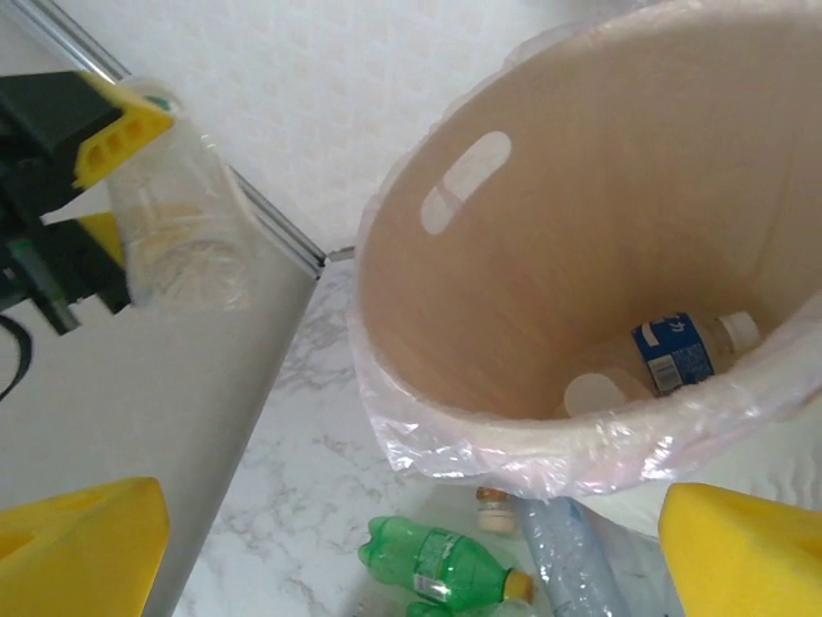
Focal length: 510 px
**In image terms, which way, right or left, should the gripper shift to go from the bottle at (434,562) over to the white cap at (743,330)?**
right

**Pushed sideways the long way to the frame's border, which border does the bin at (626,179) hit, right or left?**
left

**Which way should I push the white cap at (743,330) to get it farther from the bottle at (434,562): right or left, from the camera's view?**
right

